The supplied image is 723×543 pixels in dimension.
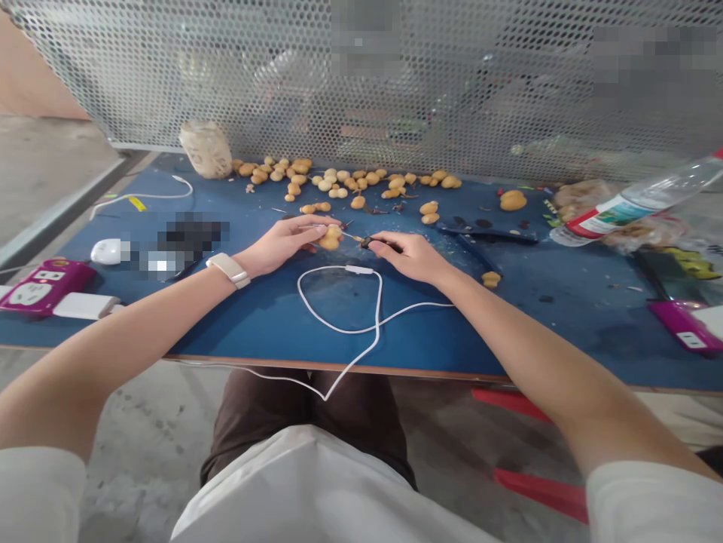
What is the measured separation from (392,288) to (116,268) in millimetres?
432

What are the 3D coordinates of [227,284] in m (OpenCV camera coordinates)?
(-0.175, 0.022, 0.277)

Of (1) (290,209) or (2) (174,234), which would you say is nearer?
(2) (174,234)

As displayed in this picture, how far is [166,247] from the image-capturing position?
328 mm

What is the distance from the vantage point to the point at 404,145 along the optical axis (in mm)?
598

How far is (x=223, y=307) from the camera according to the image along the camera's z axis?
0.293 metres

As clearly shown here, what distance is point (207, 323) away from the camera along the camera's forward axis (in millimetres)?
275

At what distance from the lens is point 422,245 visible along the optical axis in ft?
1.186

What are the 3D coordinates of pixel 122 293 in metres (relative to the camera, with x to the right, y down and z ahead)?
(-0.338, 0.042, 0.267)

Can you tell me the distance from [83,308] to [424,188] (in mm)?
688

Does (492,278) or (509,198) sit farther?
(509,198)

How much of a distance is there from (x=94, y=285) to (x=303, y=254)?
31.7 cm

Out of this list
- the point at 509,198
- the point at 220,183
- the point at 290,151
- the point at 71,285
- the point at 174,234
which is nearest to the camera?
the point at 71,285

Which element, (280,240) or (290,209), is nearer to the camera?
(280,240)

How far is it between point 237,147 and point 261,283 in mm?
466

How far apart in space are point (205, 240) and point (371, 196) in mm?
368

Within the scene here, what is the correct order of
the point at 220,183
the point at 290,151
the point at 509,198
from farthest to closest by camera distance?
the point at 509,198
the point at 290,151
the point at 220,183

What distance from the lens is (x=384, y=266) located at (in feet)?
1.354

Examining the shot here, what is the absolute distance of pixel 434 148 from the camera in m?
0.617

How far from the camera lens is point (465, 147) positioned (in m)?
0.638

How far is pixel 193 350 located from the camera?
0.251 m

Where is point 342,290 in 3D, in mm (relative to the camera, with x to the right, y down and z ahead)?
(-30, 39, 361)

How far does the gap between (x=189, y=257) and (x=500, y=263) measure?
0.538 meters
